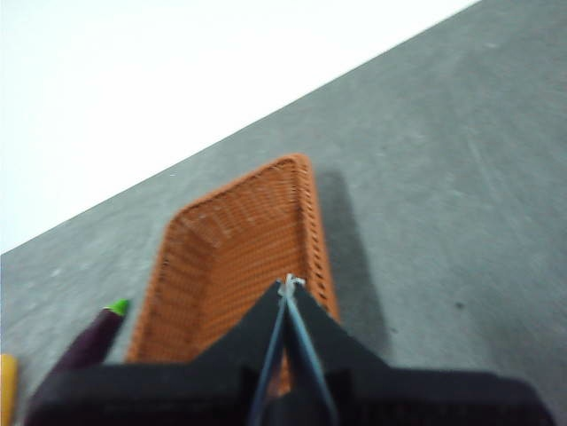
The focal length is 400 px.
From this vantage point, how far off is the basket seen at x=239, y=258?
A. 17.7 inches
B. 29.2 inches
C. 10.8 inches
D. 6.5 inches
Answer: A
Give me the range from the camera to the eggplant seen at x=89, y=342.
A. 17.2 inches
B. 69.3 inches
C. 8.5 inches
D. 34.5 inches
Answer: A
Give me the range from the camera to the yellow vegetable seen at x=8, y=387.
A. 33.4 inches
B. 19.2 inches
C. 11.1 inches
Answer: B
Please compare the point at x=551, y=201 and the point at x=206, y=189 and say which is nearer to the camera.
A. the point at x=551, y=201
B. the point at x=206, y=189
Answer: A
